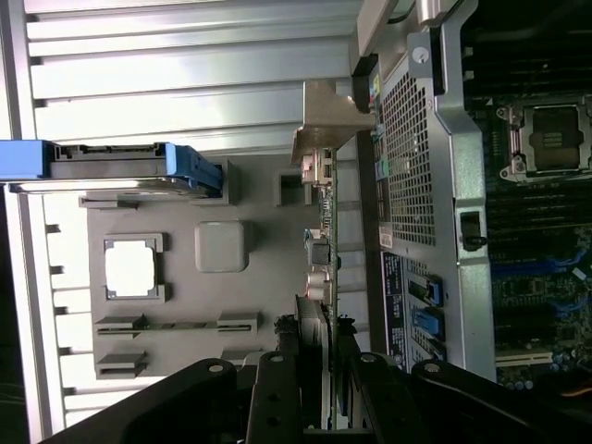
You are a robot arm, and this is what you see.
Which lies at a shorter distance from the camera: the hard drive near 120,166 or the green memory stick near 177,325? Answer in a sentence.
The hard drive is nearer the lens.

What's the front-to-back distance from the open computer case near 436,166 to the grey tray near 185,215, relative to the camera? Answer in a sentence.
The grey tray near 185,215 sits 14.4 cm further back.

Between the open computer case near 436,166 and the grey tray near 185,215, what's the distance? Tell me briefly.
Approximately 23.3 cm.

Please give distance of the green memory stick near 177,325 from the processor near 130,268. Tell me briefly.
Roughly 6.7 cm in a straight line.

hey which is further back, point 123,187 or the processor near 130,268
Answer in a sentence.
I'd go with the processor near 130,268.

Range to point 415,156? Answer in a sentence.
That's 22.9 cm.

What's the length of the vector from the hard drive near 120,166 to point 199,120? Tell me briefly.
Somewhere around 16.8 cm.

